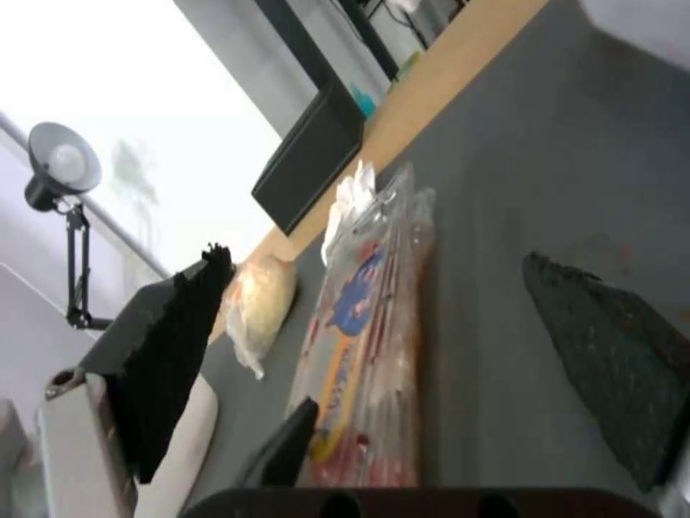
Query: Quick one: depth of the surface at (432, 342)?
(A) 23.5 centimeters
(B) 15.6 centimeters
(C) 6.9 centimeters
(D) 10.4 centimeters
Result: A
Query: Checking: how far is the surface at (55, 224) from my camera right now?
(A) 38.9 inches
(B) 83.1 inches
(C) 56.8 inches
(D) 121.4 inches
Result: A
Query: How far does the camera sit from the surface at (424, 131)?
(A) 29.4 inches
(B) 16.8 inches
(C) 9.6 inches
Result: B
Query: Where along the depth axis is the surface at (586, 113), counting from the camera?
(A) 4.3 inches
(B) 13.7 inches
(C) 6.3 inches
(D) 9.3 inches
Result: D
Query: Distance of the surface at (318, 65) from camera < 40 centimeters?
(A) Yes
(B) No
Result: B
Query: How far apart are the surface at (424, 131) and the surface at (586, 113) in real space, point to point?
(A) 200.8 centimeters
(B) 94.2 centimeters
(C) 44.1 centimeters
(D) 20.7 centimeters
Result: D
